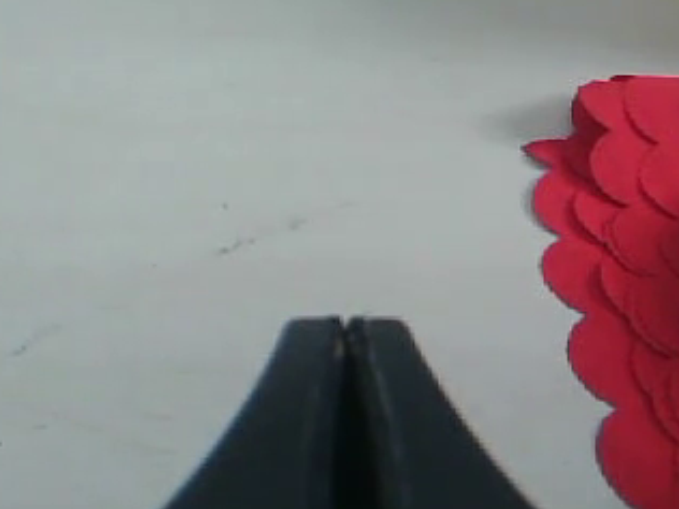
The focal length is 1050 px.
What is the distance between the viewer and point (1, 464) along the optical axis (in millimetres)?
313

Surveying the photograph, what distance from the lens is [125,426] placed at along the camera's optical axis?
32.3 centimetres

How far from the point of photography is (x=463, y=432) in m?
0.094

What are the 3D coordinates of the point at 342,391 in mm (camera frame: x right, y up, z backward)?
(0, -12, -100)

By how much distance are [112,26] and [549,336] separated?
257 millimetres

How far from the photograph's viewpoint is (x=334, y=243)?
38.3 centimetres

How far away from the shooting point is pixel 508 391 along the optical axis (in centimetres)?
33.6

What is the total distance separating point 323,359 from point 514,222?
29.6 cm

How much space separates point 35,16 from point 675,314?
0.316 meters

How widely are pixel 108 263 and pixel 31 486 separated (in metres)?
0.088

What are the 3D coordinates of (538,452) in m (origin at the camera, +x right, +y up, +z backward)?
(0.058, -0.057, -0.319)

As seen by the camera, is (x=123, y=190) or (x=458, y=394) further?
(x=123, y=190)

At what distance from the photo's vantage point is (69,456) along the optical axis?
12.42 inches

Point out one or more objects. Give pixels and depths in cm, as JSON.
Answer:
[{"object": "cloth", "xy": [671, 288], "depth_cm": 36.8}]

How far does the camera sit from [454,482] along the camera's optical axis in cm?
8.5

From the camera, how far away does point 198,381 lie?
335 millimetres

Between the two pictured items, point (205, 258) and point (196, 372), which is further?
point (205, 258)

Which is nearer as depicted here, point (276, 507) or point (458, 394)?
point (276, 507)
